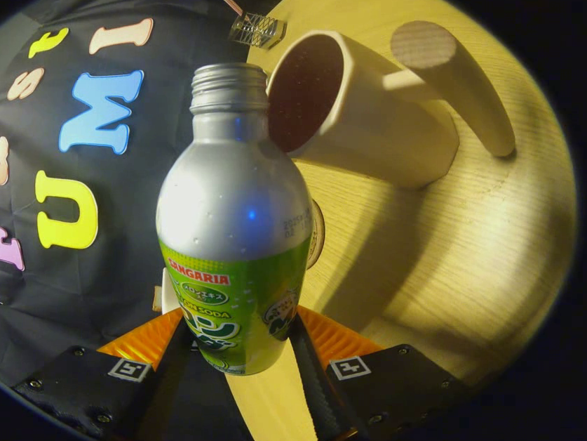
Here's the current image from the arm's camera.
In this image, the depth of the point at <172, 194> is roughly 2.8 inches.
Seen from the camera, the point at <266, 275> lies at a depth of 3.2 inches.
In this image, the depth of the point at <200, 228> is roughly 2.7 inches.
